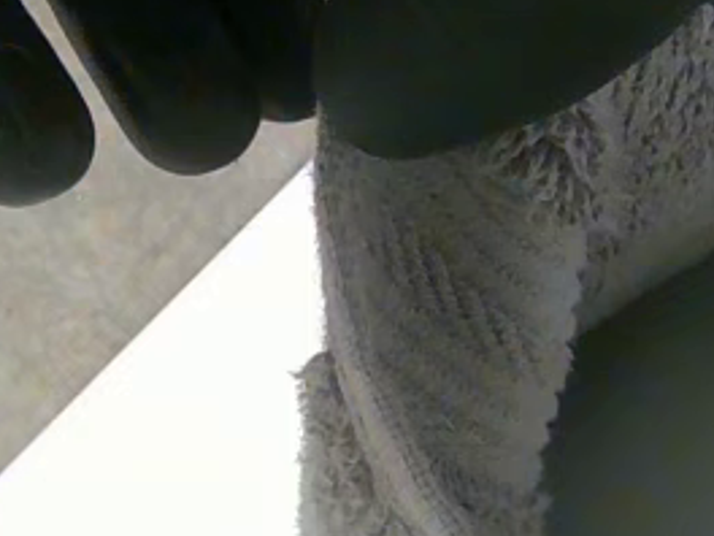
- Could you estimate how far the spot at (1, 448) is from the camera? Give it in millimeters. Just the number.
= 658
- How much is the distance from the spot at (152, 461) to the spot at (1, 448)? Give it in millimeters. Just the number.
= 191
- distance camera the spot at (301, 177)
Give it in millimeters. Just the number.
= 663
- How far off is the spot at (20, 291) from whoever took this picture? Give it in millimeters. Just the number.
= 642
